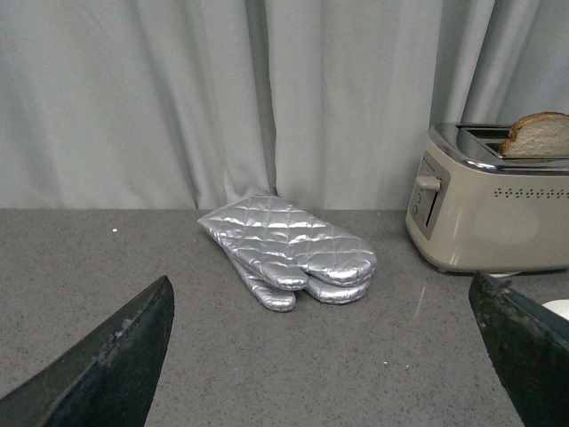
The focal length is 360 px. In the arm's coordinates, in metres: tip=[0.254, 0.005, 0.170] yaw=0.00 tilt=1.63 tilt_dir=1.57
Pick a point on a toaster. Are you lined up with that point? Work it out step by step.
Toaster: at (489, 213)
Going straight down, the gripper lands: below the image
Gap right in the image ≈ 0.264 m
Gap up in the image ≈ 0.335 m
Image right, in the arm's axes = (cos(yaw), sin(yaw)) = (cos(0.00), sin(0.00)) = (1.000, 0.000)
Image up, in the arm's axes = (-sin(yaw), cos(yaw)) = (0.000, 1.000)
Move = gap right · image right + gap up · image up = 0.264 · (1.000, 0.000) + 0.335 · (0.000, 1.000) = (0.264, 0.335) m
New position = tip + move = (0.254, 0.005) + (0.264, 0.335) = (0.518, 0.340) m
Length of the move = √(0.264² + 0.335²) = 0.427 m
Lined up (within 0.02 m)? 0.427 ≥ 0.02, so no
